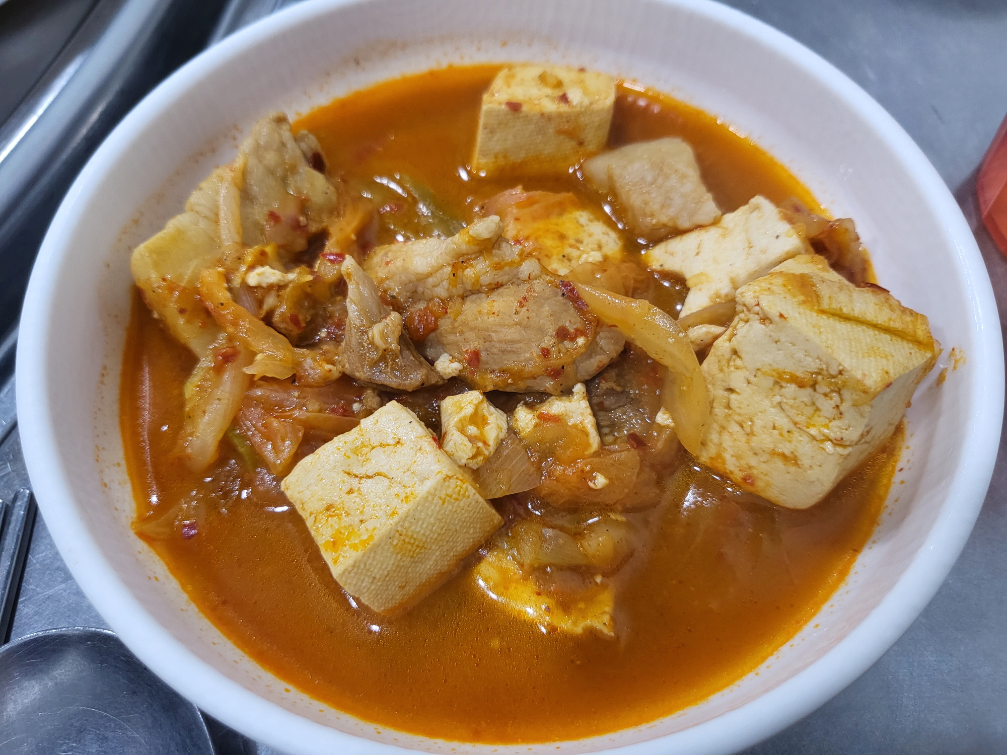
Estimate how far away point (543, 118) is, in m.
0.216
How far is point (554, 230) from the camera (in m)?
0.205
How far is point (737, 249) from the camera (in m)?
0.198
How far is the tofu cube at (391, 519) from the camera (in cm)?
17.8
